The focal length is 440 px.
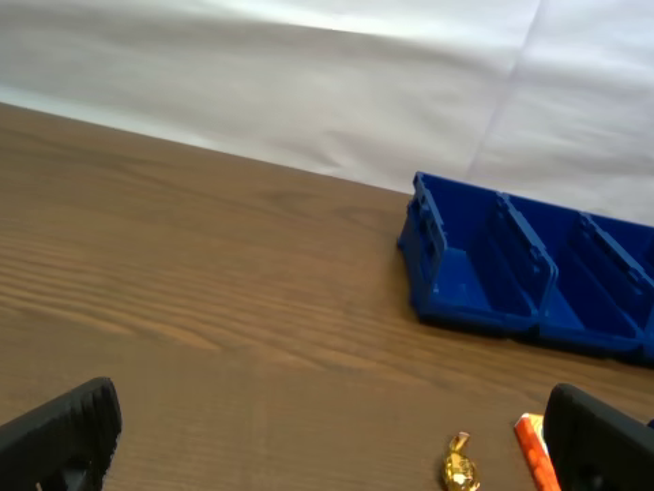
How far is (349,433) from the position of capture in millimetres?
285

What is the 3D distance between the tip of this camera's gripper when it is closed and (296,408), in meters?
0.21

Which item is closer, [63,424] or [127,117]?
[63,424]

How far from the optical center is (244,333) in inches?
13.23

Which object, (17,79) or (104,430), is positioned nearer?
(104,430)

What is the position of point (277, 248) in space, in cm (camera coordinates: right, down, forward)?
(-5.0, 0.3, 44.3)

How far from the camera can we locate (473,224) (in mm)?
496

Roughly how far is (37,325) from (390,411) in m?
0.25

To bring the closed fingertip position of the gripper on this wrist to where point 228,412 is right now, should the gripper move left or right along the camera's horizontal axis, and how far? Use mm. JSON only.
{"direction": "left", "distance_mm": 62}

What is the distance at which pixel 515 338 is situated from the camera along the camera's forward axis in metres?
0.41

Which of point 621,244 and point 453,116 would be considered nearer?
point 621,244

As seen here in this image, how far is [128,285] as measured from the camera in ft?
1.15

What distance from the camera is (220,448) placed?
0.26 meters

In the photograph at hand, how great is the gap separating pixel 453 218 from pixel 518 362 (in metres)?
0.17

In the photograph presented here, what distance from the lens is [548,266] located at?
14.55 inches

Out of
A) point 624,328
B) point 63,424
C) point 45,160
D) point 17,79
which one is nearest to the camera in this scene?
point 63,424

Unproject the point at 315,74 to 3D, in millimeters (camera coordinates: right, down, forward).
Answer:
(-14, -213, 549)

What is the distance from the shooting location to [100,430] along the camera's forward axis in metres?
0.09

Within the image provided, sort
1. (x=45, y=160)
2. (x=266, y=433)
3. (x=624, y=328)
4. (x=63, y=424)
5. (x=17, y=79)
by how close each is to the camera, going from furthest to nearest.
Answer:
(x=17, y=79) > (x=45, y=160) > (x=624, y=328) > (x=266, y=433) > (x=63, y=424)

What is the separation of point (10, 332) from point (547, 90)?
604mm

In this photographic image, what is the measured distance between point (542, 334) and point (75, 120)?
61.2 centimetres

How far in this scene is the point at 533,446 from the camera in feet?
1.00

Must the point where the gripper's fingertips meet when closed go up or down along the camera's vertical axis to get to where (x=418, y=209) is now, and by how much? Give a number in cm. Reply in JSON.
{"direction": "up", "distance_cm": 7.2}

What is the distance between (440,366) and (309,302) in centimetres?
12.0

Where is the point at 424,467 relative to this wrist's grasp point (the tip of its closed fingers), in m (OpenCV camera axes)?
(0.062, 0.103, 0.180)

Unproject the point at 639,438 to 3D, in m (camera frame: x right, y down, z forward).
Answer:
(0.049, 0.030, 0.069)

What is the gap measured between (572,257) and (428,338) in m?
0.22
